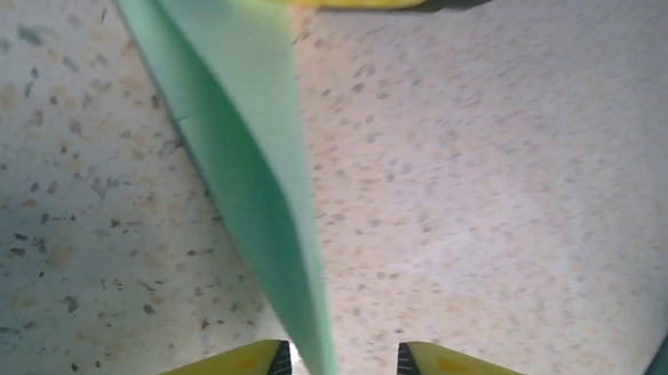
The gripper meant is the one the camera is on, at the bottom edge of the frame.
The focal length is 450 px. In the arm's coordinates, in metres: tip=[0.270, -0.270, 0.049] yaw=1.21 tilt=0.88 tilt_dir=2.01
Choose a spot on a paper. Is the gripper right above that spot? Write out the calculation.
Paper: pixel (215, 49)
Where the gripper would land: (247, 331)
Gap right in the picture ≈ -0.014 m
Gap up in the picture ≈ 0.080 m
Picture right, in the arm's axes = (cos(yaw), sin(yaw)) = (cos(1.21), sin(1.21)) = (0.353, 0.936)
Picture up, in the arm's axes = (-sin(yaw), cos(yaw)) = (-0.936, 0.353)
Move = gap right * picture right + gap up * picture up = -0.014 * (0.353, 0.936) + 0.080 * (-0.936, 0.353) = (-0.080, 0.015) m
Target = tip + move = (0.270, -0.270) + (-0.080, 0.015) = (0.190, -0.255) m
Distance to move = sqrt((-0.080)^2 + 0.015^2) = 0.081 m
Lined up (within 0.02 m)? 0.081 >= 0.02, so no
